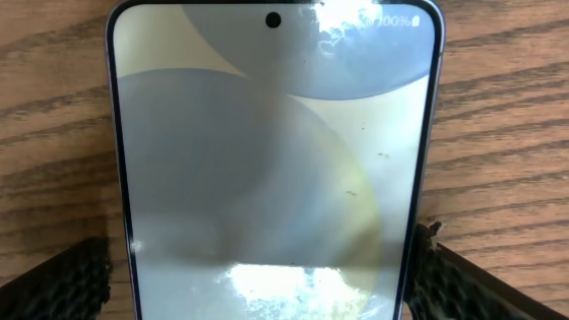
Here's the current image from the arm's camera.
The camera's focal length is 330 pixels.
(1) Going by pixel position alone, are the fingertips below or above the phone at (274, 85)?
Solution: In the picture, the fingertips are below the phone at (274, 85).
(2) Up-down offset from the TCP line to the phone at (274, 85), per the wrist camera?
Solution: The phone at (274, 85) is 0.050 meters up.
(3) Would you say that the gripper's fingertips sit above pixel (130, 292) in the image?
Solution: Yes.
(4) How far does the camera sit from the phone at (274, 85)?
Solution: It's 0.075 meters away.
